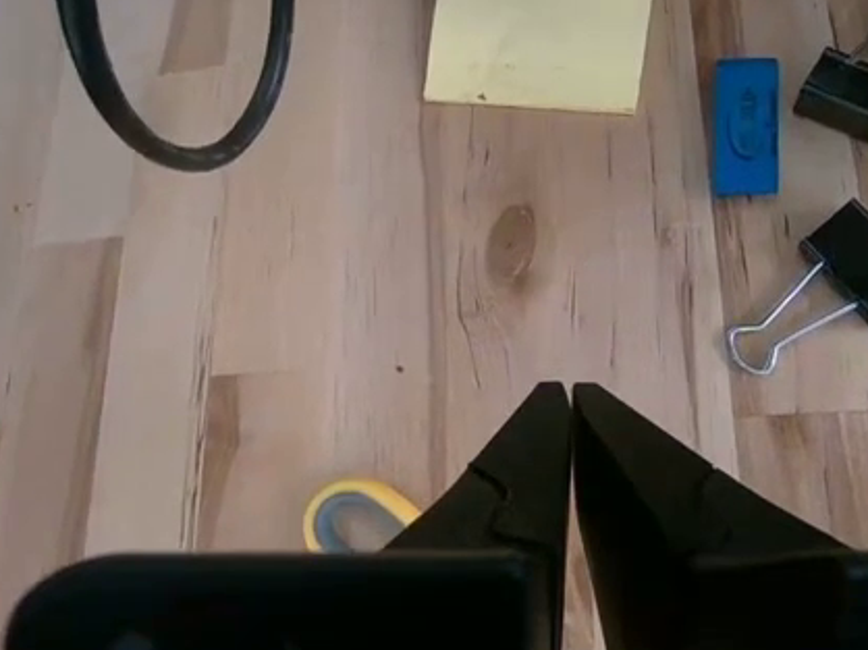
Operator: Scanning the image like a line of Arabic text, which would you come to first, the small blue block seen at (746,90) or the yellow-handled scissors?
(a) the small blue block
(b) the yellow-handled scissors
Robot: (a)
Operator: To push the small blue block seen at (746,90) away from the yellow-handled scissors, which side of the small blue block seen at (746,90) does my hand go on, right or left, from the camera's view?
(a) right
(b) left
Robot: (b)
